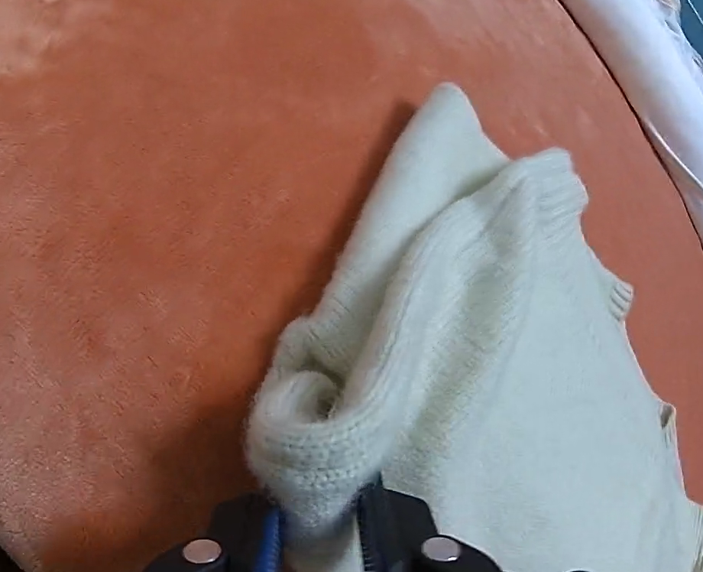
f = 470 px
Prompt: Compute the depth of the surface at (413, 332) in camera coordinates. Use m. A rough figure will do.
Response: 0.14 m

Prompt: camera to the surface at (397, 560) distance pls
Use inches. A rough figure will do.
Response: 3 in

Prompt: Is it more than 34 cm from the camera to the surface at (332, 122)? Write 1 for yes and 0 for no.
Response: 0

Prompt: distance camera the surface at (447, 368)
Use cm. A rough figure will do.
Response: 15 cm

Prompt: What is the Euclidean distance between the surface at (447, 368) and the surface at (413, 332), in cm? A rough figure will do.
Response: 2 cm

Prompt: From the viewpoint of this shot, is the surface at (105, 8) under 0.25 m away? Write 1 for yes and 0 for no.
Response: 1

